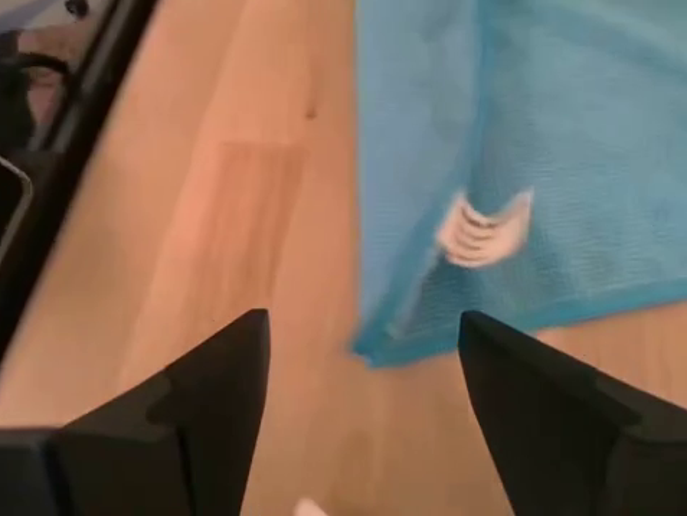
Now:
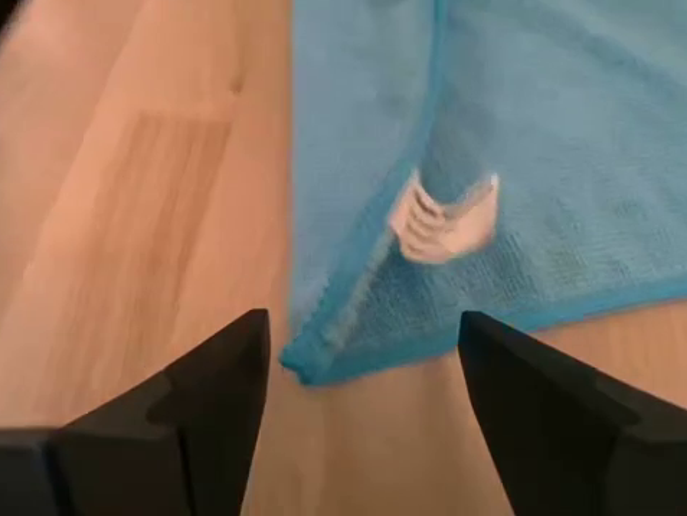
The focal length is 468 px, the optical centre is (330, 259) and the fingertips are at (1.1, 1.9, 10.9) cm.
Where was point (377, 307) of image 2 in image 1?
[432, 304]
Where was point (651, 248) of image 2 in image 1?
out of view
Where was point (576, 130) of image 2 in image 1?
[619, 138]
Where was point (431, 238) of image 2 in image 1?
[475, 246]
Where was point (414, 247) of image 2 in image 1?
[459, 254]
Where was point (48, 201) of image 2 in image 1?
[165, 222]
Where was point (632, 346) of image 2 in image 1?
[668, 337]
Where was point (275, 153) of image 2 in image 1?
[345, 173]
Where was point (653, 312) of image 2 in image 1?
out of view
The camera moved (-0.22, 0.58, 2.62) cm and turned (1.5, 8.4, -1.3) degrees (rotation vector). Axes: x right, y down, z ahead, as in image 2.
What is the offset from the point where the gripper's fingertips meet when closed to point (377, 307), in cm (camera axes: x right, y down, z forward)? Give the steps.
Same point in image 1: (432, 304)
Lens distortion: small
Corrected for the turn = (432, 304) rotated by (-1.5, -8.4, 1.3) degrees = (361, 317)
Parallax in x = 361 - 377 = -16 px
Pixels from centre = 361 - 330 = 31 px
Depth = (focal length * move right - pixels from centre * move ahead) / parallax = (468 * (-0.22) - 31 * 2.62) / (-16) = (-102.96 - 81.22) / (-16) = -184.18 / (-16) = 11.5 cm
Right of the camera = (x - centre x) * depth / focal length = (377 - 330) * 11.5 / 468 = 1.2 cm
Down from the camera = (y - centre y) * depth / focal length = (307 - 259) * 11.5 / 468 = 1.2 cm
From the fingertips = (right, down, depth) - fingertips = (1.2, 1.2, 11.5) - (1.1, 1.9, 10.9) = (0.1, -0.7, 0.6) cm
Between the fingers? maybe
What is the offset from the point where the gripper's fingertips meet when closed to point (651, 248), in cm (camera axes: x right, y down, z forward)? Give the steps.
Same point in image 1: out of view, so can't triangulate
Depth: about 13.2 cm
Right of the camera = (x - centre x) * depth / focal length = (651 - 330) * 13.2 / 468 = 9.1 cm
Down from the camera = (y - centre y) * depth / focal length = (248 - 259) * 13.2 / 468 = -0.3 cm
From the fingertips = (right, down, depth) - fingertips = (9.1, -0.3, 13.2) - (1.1, 1.9, 10.9) = (8.0, -2.2, 2.3) cm
Between the fingers? no
